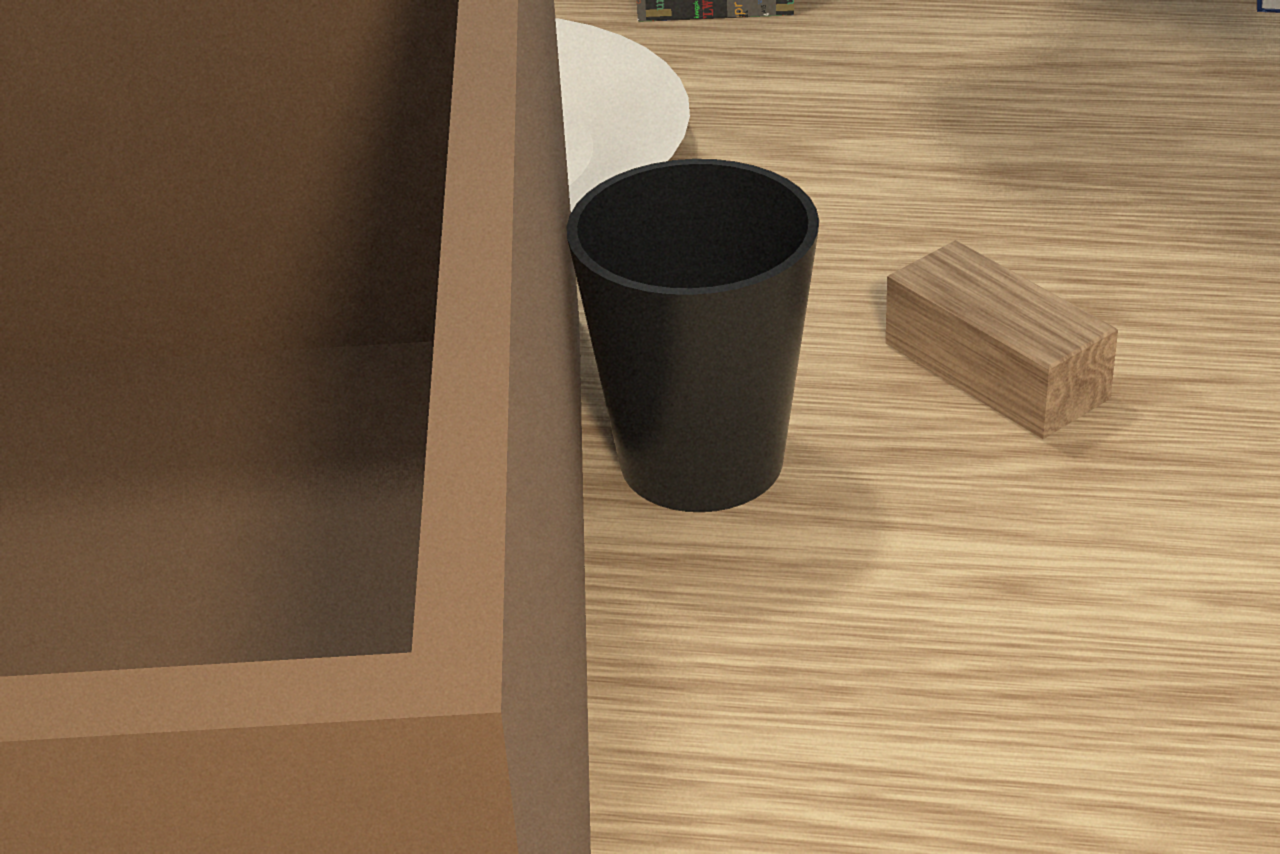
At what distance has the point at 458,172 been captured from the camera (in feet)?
1.176

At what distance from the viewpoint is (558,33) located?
0.836m

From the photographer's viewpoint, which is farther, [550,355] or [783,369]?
[783,369]

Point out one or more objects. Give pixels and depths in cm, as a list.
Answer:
- cup [696,346]: 58.0 cm

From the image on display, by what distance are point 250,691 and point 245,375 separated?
0.435 meters

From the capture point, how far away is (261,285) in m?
0.682

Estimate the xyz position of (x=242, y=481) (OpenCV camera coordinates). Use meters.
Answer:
(-0.120, 0.016, 0.644)

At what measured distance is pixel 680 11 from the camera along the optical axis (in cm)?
87.3

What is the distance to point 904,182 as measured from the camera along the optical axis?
0.768 metres

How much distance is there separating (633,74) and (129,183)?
8.88 inches

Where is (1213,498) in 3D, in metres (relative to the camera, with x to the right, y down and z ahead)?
(0.167, 0.021, 0.621)

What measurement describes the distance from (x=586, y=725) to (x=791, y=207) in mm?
162

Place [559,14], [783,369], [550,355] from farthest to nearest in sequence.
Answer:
[559,14] → [783,369] → [550,355]

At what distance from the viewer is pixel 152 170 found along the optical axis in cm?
65.5

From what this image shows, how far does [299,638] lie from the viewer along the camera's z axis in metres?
0.588

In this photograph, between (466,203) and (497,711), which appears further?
(466,203)

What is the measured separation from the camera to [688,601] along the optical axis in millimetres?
597

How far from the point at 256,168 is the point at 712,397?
0.549ft
